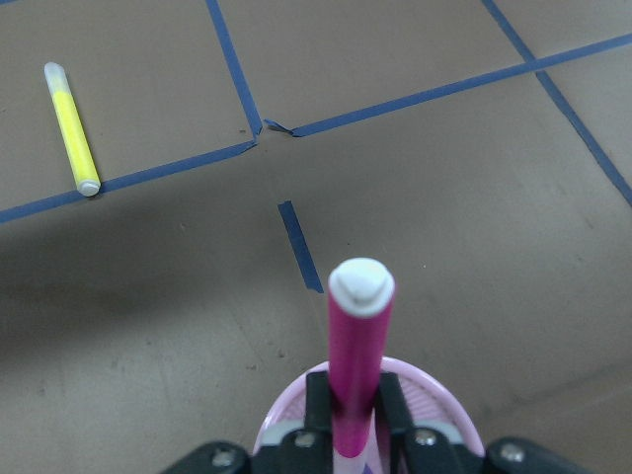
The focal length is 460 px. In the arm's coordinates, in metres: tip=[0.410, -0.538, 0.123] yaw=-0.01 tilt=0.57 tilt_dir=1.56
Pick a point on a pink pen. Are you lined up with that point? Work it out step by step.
Pink pen: at (356, 355)
Going straight down, the gripper lands at: (352, 405)
Offset right in the image ≈ -0.001 m
Offset up in the image ≈ 0.006 m
Image right, in the arm's axes = (cos(yaw), sin(yaw)) = (cos(-0.01), sin(-0.01)) = (1.000, -0.010)
Image up, in the arm's axes = (-sin(yaw), cos(yaw)) = (0.010, 1.000)
Move = offset right * image right + offset up * image up = -0.001 * (1.000, -0.010) + 0.006 * (0.010, 1.000) = (-0.001, 0.006) m
New position = tip + move = (0.410, -0.538) + (-0.001, 0.006) = (0.409, -0.532) m
Distance to move = sqrt((-0.001)^2 + 0.006^2) = 0.006 m
Lined up (within 0.02 m)? 0.006 < 0.02, so yes
